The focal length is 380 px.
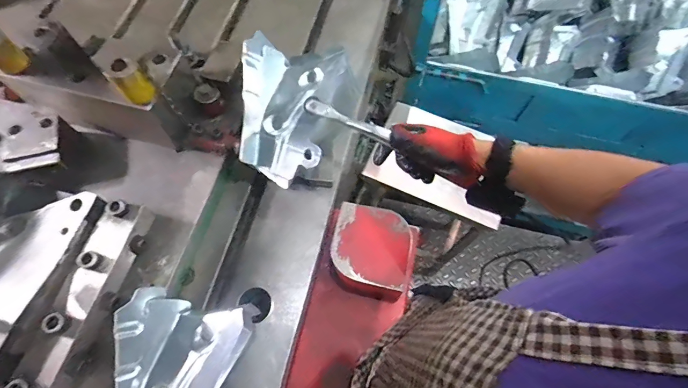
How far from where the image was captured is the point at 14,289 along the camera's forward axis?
0.45 m

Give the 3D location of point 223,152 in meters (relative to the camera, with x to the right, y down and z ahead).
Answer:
(-0.188, -0.064, 0.587)

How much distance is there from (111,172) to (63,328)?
0.26 m

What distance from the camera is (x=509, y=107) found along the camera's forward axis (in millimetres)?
1010

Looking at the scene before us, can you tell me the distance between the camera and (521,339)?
22.8 centimetres

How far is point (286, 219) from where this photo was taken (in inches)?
23.79

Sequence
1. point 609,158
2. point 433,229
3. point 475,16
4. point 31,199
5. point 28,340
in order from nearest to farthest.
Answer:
point 609,158 → point 28,340 → point 31,199 → point 475,16 → point 433,229

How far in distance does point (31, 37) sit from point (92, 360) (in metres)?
0.46

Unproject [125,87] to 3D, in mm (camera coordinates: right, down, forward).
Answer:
(-274, -133, 472)

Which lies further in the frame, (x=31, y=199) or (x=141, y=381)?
(x=31, y=199)

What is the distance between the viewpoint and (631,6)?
3.855 feet

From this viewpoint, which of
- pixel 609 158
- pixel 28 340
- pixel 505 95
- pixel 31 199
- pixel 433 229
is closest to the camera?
pixel 609 158

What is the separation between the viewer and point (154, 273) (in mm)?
513

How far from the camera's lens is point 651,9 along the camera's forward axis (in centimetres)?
115.2

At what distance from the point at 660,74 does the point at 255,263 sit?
1.28 meters

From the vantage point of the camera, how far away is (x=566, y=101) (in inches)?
37.18

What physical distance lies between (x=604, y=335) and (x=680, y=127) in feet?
3.25

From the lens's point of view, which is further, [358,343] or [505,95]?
[505,95]

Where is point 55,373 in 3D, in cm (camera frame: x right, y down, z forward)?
(-32.9, 20.4, 42.9)

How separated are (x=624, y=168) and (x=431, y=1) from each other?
59.3 cm

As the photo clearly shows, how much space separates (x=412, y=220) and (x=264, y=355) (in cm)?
94.0

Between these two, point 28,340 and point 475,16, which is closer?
point 28,340

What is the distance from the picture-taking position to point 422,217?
4.492 ft
